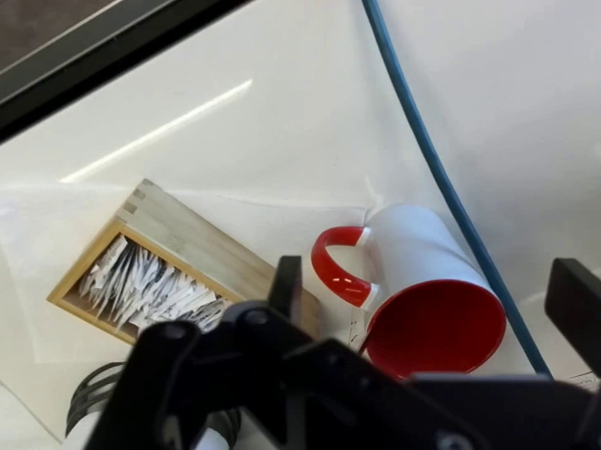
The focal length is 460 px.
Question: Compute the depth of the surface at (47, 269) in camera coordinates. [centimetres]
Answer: 39.7 cm.

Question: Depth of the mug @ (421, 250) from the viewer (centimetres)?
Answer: 29.2 cm.

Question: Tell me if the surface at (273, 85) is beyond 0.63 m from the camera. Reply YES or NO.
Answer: NO.

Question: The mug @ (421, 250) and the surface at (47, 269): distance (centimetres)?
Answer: 30.5 cm.

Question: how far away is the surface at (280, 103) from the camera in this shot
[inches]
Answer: 12.8 in.

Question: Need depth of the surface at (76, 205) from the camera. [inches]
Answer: 14.4 in.

